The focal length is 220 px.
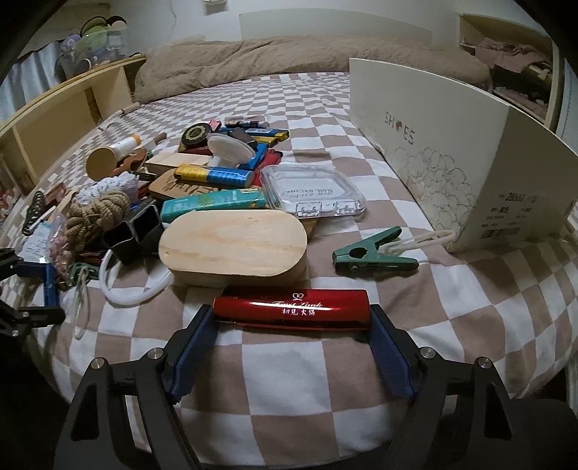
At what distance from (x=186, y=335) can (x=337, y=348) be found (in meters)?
0.071

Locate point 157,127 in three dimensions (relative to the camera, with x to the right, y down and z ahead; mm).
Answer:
(-365, -331, 463)

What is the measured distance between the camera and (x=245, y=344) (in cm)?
10.5

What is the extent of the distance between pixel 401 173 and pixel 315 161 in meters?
0.093

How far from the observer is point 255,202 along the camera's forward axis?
0.159 meters

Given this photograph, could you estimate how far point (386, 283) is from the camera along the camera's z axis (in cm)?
11.9

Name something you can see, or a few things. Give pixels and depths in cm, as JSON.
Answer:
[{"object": "shoebox", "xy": [452, 163], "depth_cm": 11.6}]

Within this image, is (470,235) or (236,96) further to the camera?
(236,96)

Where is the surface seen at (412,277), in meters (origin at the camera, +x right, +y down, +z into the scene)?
(0.072, 0.017, 0.119)

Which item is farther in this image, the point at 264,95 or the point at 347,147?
the point at 264,95

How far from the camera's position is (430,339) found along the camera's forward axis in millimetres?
95

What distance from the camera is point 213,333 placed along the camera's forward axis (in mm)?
105

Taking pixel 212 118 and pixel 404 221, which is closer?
pixel 404 221

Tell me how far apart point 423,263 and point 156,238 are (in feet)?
0.601

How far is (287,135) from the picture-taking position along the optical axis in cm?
28.5

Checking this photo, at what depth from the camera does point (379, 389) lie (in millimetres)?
86

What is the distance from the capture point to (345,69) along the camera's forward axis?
726 mm

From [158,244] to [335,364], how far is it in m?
0.142
